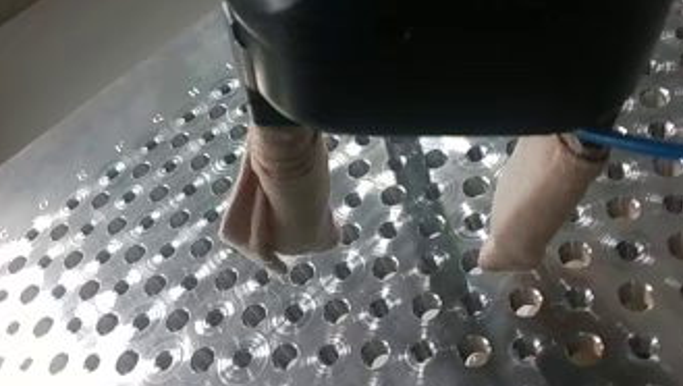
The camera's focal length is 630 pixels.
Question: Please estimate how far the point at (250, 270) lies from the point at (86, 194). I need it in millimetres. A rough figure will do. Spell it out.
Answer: one hundred millimetres

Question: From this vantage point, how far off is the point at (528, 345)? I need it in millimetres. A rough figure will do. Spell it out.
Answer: one hundred sixty-four millimetres

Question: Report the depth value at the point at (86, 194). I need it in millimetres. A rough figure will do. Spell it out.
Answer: two hundred seventy-four millimetres

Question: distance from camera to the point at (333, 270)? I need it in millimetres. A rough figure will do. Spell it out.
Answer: two hundred two millimetres

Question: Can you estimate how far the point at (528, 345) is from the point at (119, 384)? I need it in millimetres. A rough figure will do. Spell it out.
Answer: one hundred twenty-nine millimetres

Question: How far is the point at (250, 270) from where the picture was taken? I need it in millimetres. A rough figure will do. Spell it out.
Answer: two hundred fifteen millimetres

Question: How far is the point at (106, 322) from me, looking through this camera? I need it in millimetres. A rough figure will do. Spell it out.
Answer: two hundred twenty-four millimetres

